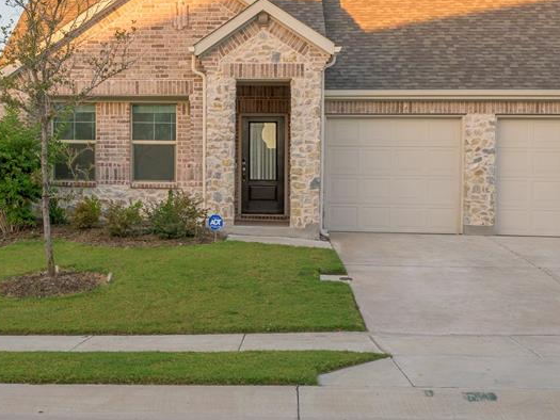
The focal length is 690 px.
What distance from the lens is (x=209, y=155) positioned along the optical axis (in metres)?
14.2

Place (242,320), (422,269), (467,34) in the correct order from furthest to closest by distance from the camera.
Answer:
(467,34) > (422,269) > (242,320)

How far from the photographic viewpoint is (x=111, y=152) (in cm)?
1557

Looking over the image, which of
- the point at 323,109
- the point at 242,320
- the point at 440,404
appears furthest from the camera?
the point at 323,109

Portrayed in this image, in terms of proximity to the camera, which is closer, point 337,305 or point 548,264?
point 337,305

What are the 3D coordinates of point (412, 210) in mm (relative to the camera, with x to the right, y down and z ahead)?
(3052, 6, 15798)

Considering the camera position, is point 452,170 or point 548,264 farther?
point 452,170

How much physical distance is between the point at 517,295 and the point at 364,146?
20.4 feet

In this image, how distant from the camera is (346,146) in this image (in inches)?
620

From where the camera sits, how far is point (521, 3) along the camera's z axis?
18053 millimetres

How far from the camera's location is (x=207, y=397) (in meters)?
5.85

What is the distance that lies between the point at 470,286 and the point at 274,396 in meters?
5.99

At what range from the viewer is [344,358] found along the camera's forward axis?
6896mm

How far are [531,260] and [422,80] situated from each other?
504 cm

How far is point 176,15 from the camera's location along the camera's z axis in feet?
50.5

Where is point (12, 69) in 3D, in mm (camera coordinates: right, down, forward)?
(-5906, -3105, 15219)

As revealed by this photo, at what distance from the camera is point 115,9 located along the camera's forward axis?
15.4m

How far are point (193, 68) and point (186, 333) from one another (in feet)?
24.8

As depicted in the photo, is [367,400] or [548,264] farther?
[548,264]

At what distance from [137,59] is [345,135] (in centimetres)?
499

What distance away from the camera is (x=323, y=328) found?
8.65 meters

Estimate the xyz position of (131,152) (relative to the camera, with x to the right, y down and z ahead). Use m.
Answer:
(-3.35, -1.30, 15.61)

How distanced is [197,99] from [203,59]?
1212 mm
